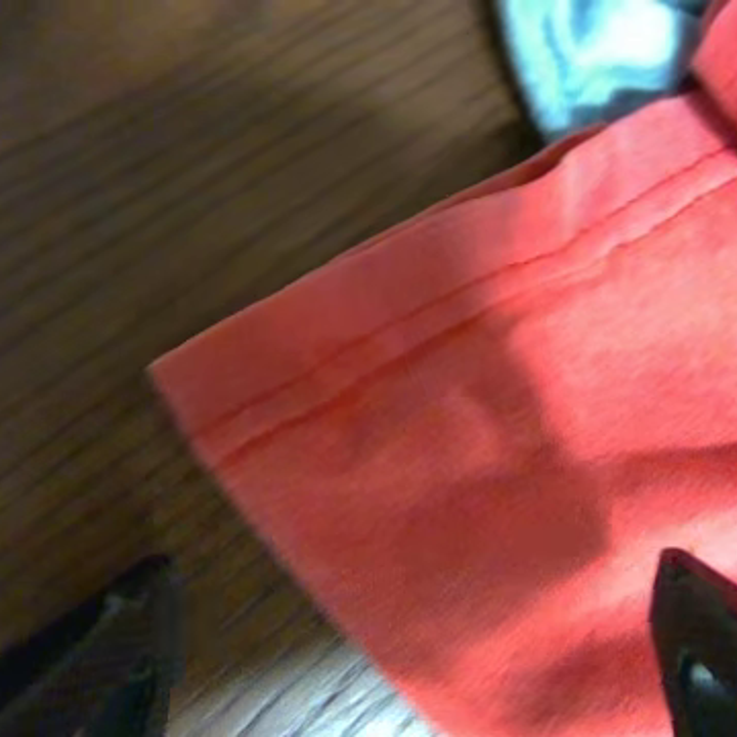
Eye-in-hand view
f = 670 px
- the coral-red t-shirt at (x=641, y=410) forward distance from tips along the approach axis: 3 centimetres
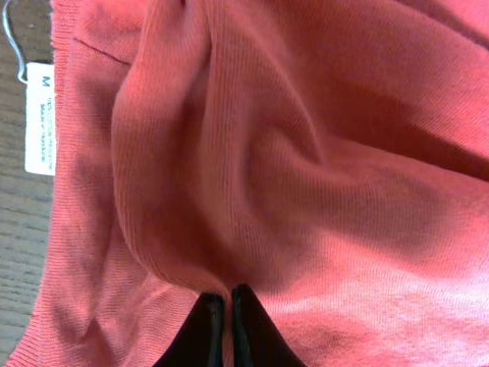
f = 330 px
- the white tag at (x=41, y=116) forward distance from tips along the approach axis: 2 centimetres
